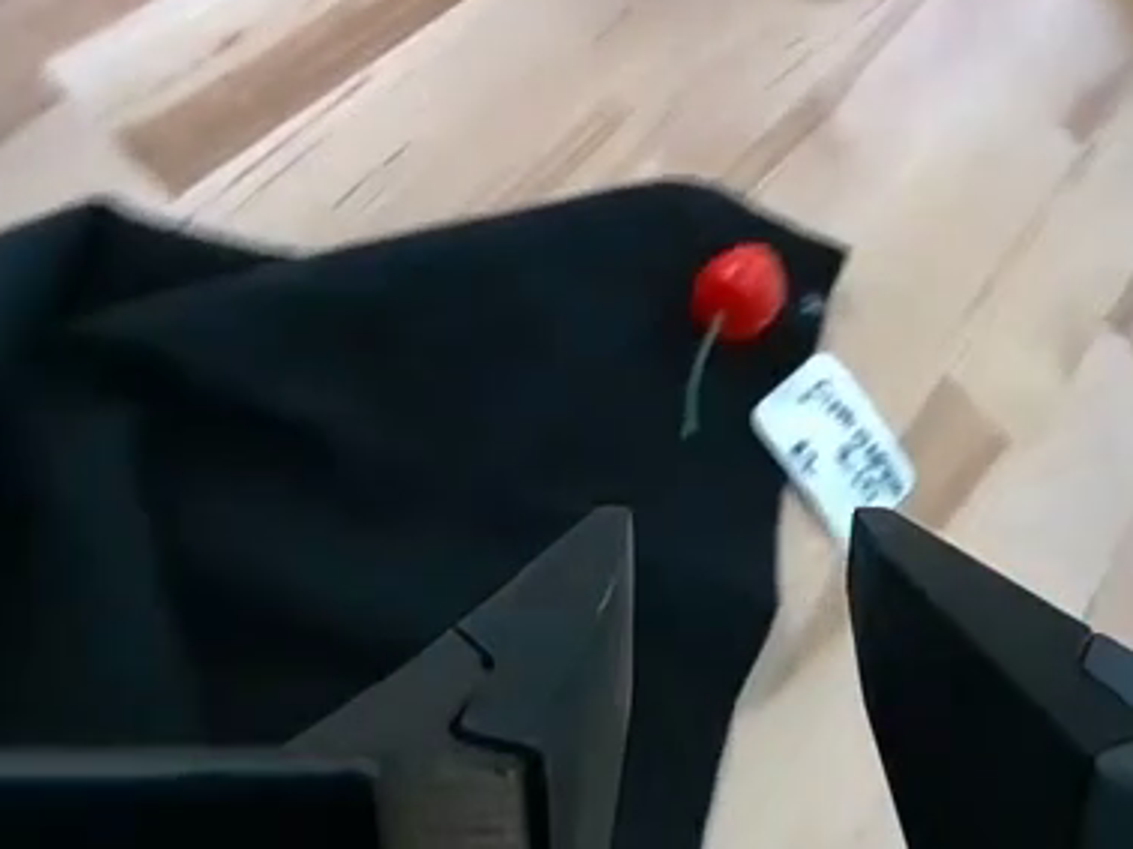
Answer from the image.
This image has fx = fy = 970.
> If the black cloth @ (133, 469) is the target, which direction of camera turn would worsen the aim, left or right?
right
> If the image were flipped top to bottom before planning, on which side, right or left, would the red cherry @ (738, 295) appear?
right
